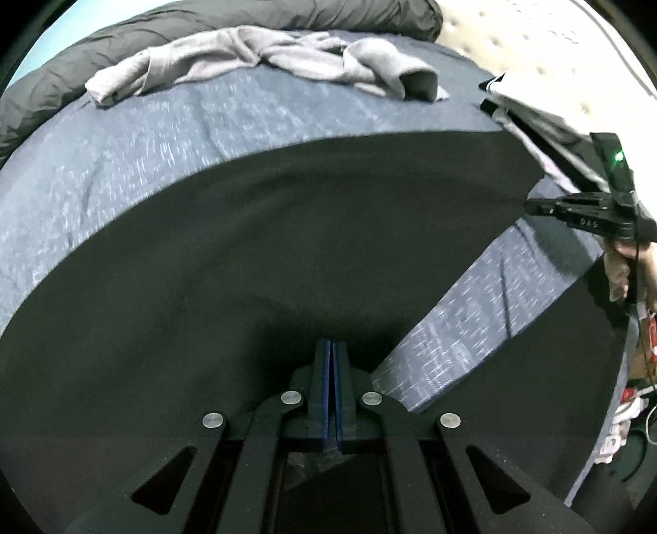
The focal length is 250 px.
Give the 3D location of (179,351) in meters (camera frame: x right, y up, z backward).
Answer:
(-0.086, -0.040, -0.123)

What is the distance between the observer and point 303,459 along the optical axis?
4.71 inches

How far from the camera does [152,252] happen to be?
0.461ft

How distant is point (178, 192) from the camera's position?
0.155m

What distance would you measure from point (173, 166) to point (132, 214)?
0.073 m

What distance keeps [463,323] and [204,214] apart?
0.206 meters

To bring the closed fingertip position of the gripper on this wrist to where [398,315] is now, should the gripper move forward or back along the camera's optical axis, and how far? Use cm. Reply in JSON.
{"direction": "forward", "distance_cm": 3.0}

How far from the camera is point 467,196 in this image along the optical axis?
21.7 cm

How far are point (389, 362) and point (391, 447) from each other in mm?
103

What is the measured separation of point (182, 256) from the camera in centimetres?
14.2

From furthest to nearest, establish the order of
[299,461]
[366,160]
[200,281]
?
[366,160] > [200,281] > [299,461]

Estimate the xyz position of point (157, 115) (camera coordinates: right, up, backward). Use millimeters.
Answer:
(-234, 225, -228)

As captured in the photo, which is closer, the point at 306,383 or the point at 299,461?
the point at 306,383

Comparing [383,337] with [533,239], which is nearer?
[383,337]

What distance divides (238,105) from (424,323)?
320 millimetres

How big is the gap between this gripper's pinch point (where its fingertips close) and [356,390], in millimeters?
47

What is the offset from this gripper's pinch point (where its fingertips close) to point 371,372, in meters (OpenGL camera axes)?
(0.027, -0.022, -0.019)

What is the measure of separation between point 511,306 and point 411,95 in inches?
14.33

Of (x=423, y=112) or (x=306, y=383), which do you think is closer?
(x=306, y=383)

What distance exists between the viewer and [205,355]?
124mm

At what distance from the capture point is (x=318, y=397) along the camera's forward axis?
8.0cm

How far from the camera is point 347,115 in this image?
0.851 feet

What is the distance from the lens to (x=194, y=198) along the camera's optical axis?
0.156 metres

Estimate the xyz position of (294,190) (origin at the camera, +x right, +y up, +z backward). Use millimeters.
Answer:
(-25, 65, -173)

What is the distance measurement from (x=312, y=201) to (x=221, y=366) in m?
0.124

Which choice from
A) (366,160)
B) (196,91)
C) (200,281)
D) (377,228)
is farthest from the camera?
(196,91)

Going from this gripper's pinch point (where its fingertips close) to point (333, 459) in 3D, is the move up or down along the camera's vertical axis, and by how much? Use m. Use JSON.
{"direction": "down", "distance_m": 0.069}
